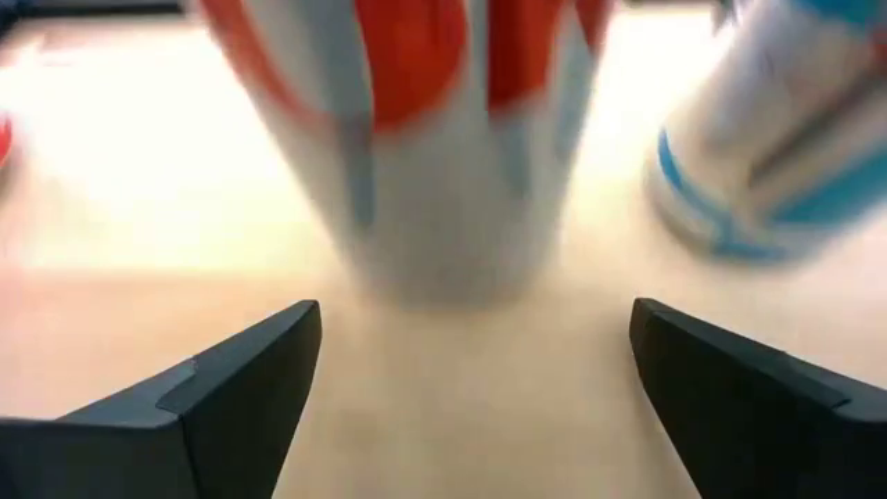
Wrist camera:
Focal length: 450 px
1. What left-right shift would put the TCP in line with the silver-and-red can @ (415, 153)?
Left by 1.5 centimetres.
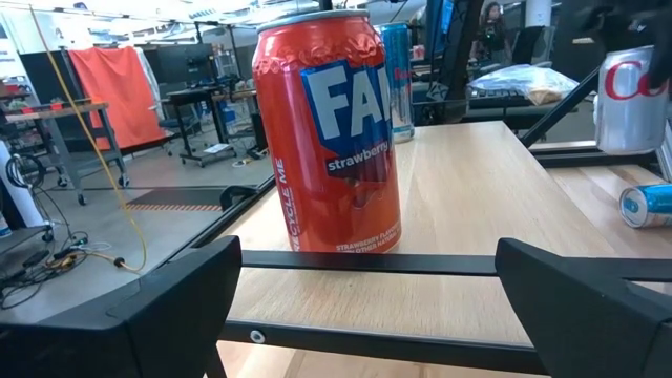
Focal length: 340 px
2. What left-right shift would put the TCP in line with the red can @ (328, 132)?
Left by 1.6 centimetres.
